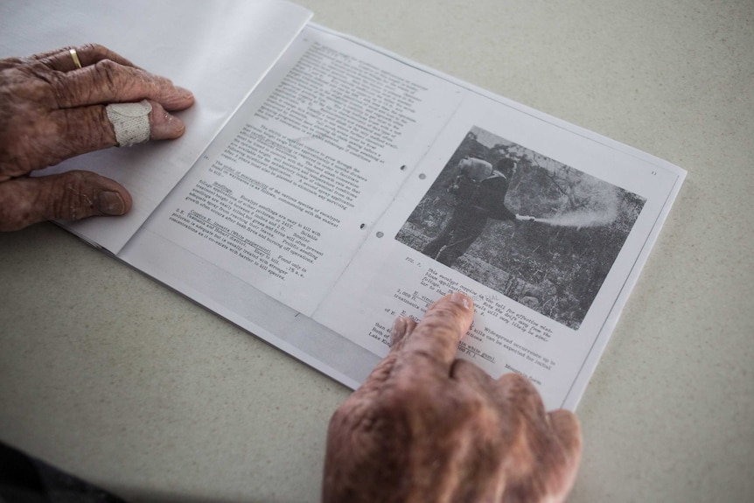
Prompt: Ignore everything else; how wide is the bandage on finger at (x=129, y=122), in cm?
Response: 2.0 cm.

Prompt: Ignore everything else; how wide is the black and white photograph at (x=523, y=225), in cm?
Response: 9.3 cm.

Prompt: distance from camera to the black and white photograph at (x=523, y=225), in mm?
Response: 334 mm.

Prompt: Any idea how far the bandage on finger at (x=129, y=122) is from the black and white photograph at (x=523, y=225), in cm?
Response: 19.2 cm.

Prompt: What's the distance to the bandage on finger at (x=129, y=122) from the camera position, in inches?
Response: 13.4 in.

